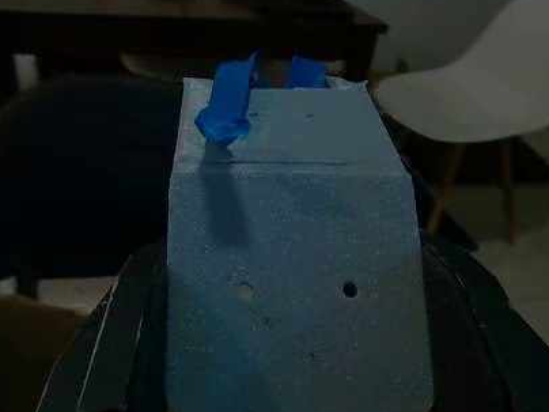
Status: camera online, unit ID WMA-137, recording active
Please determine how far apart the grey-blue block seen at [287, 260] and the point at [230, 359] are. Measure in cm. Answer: 1.8
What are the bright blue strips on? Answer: They're on the top edge of the flat, speckled piece in the centre of my view.
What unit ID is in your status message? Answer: My unit ID is WMA-137.
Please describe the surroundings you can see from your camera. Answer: I'm in a dimly lit room. There's a dark wooden table at the back, a white chair with wooden legs on the right, and a large dark shape on the left. Patches of pale floor show on both sides.
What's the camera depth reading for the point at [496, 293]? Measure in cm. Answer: 8.8
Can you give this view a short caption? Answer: A grey-blue panel with small round holes fills the middle of a dim indoor view.
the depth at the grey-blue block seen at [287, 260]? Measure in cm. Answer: 9.4
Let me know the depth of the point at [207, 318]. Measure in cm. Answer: 9.2
